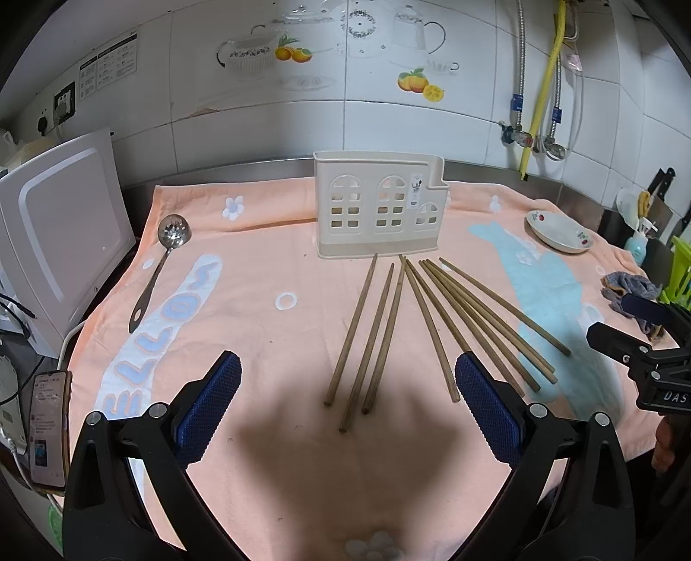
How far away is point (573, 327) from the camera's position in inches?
10.49

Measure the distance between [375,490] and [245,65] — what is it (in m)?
0.588

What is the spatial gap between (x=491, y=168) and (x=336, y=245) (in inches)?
16.68

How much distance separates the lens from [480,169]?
0.506 metres

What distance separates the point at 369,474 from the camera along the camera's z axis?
15.5 cm

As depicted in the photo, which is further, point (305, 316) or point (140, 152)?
point (140, 152)

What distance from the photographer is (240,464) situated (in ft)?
0.499

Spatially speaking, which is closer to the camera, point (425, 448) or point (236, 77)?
point (425, 448)

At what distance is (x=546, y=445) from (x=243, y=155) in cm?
53.5

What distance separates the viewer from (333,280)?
1.119 ft

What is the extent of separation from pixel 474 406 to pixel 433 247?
0.354 m

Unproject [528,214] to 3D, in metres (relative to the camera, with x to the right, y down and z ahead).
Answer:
(0.430, -0.154, 0.516)

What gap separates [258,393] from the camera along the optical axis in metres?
0.206

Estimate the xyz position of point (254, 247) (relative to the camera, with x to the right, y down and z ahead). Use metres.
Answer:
(-0.149, -0.051, 0.403)

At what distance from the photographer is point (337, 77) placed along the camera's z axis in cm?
37.4

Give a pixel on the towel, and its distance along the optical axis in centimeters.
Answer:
(268, 452), 16.3 centimeters

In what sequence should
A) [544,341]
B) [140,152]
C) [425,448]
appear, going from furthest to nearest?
[140,152] > [544,341] > [425,448]

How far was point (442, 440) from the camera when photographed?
6.88 inches
